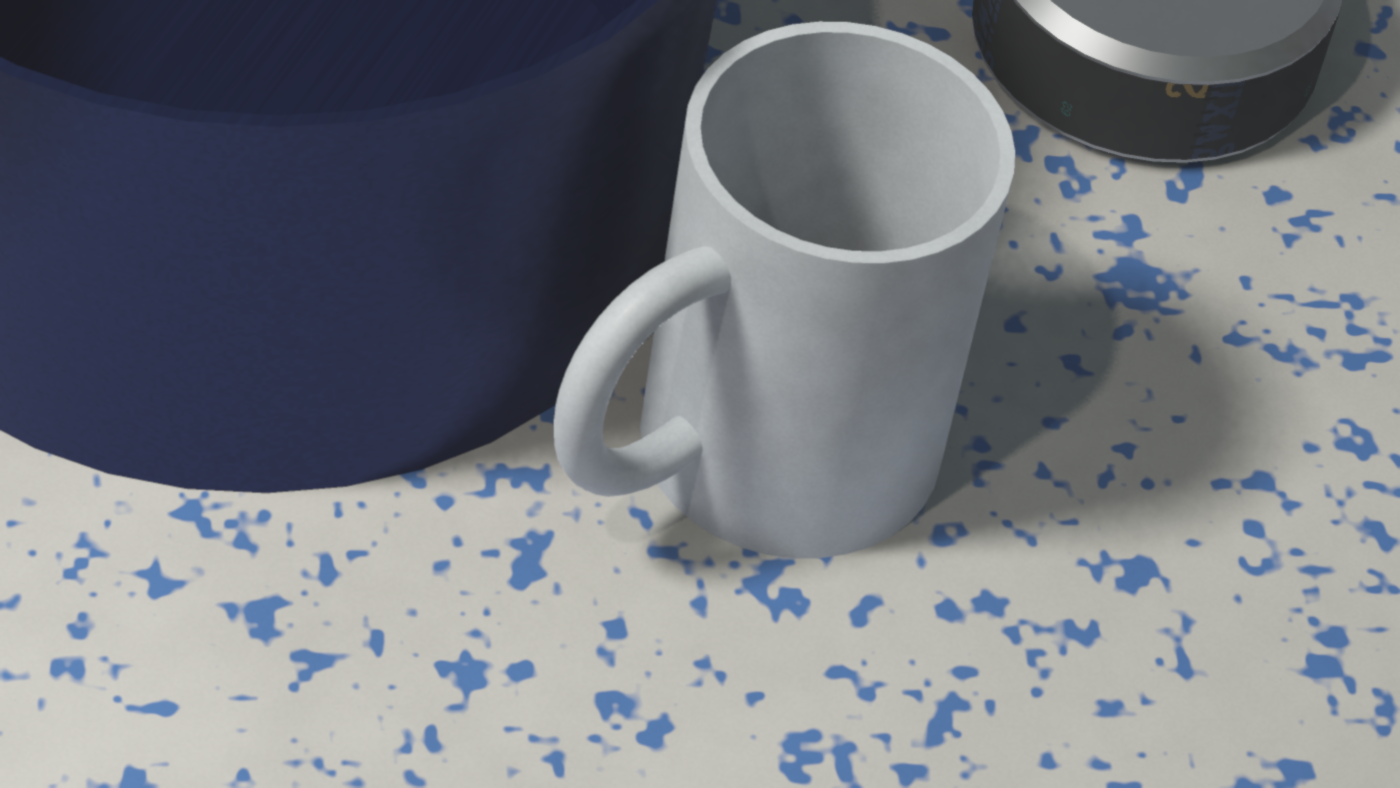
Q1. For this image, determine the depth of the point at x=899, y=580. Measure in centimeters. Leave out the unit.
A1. 79.8

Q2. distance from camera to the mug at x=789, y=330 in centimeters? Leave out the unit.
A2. 74.4

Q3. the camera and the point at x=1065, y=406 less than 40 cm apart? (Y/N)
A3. N.

